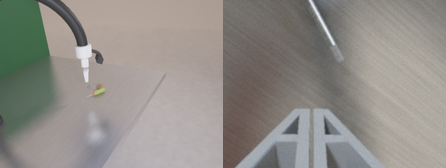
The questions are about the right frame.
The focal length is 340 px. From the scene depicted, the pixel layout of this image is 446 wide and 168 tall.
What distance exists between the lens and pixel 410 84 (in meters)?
0.190

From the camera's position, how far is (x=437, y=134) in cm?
20.7

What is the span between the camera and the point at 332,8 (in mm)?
166

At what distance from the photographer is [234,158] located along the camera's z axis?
0.206 meters

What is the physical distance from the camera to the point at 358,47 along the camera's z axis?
177mm

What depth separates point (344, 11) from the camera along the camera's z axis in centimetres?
16.8

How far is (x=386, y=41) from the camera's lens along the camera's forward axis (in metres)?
0.177

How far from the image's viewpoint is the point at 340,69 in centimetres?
18.2

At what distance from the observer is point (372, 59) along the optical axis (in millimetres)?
181
